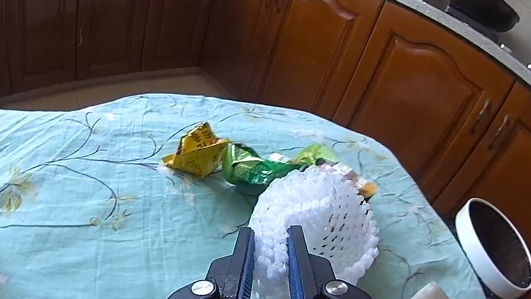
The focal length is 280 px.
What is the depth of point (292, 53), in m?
1.037
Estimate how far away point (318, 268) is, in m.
0.089
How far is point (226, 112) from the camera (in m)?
0.527
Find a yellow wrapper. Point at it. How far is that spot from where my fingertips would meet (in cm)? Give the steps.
Where the fingertips would meet: at (266, 236), depth ≈ 13.1 cm
Yellow wrapper: at (200, 150), depth ≈ 27.6 cm
Forward = object depth - fingertip depth = 27.6 - 13.1 = 14.5 cm
Right of the fingertips ≈ -6.5 cm
Down from the fingertips ≈ -4.7 cm
Total distance = √(forward² + right² + down²) = √(14.5² + (-6.5)² + (-4.7)²) = 16.6 cm
